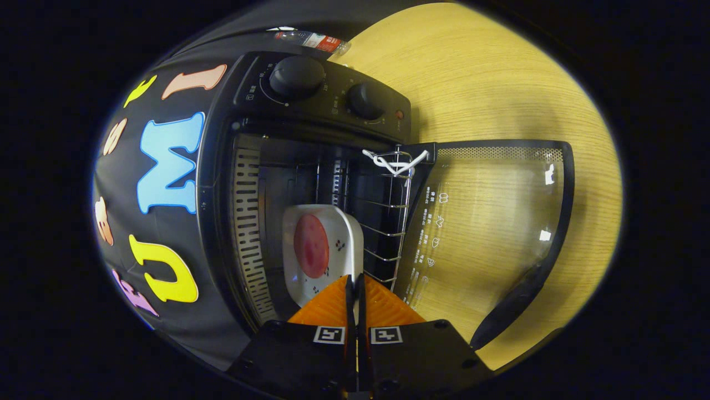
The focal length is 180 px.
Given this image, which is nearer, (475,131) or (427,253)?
(475,131)

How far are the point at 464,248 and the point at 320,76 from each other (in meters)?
0.18

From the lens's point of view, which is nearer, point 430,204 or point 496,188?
point 496,188

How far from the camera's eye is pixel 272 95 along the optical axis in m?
0.07

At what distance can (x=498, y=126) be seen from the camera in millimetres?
104

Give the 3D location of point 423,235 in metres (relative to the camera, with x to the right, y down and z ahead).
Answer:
(0.060, 0.031, 0.163)

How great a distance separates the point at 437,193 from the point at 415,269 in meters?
0.09

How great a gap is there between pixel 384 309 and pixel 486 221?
107 millimetres

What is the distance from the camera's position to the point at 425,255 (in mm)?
162

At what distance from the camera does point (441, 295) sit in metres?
0.15

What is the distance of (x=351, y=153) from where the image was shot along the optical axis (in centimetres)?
14.5

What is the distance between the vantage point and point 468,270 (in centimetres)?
12.9

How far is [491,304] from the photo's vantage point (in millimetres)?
107

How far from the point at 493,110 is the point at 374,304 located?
0.20 meters

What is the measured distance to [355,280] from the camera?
12.9 cm

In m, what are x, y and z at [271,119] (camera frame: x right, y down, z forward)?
(-0.051, -0.058, 0.085)

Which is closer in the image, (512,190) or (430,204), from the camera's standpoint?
(512,190)
